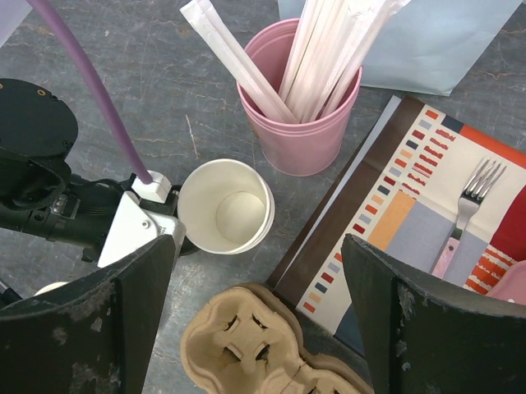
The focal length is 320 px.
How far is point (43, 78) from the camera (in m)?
0.498
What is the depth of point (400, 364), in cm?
8.8
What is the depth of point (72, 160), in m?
0.462
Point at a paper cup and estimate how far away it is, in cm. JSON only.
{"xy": [225, 204], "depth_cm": 38.2}
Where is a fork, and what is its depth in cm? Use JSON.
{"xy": [485, 176], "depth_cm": 37.7}
